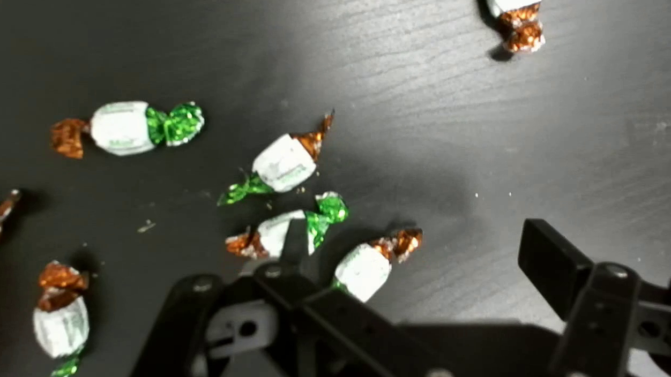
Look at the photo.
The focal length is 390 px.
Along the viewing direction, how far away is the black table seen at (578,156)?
Its depth is about 19 centimetres.
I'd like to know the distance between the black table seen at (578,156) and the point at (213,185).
~17 centimetres
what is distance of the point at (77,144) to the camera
That's 17 centimetres.
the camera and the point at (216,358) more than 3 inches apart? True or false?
true
